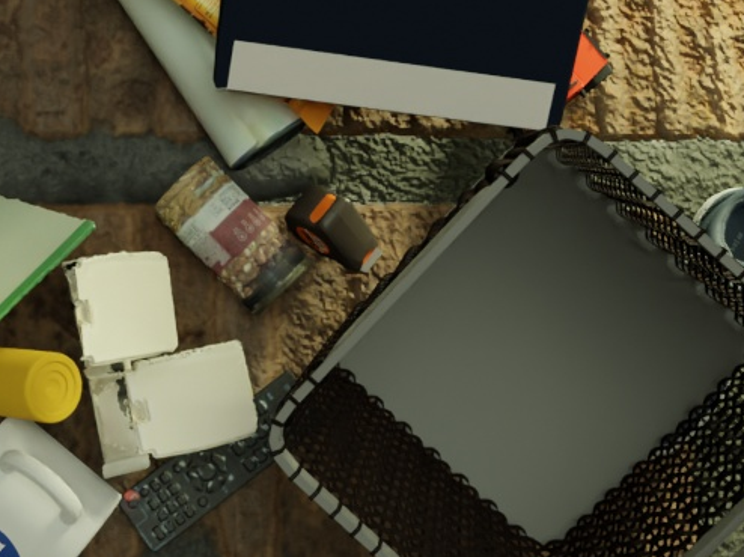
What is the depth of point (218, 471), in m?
0.94
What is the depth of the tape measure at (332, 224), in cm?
97.6
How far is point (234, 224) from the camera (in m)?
0.94
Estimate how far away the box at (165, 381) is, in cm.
87.3
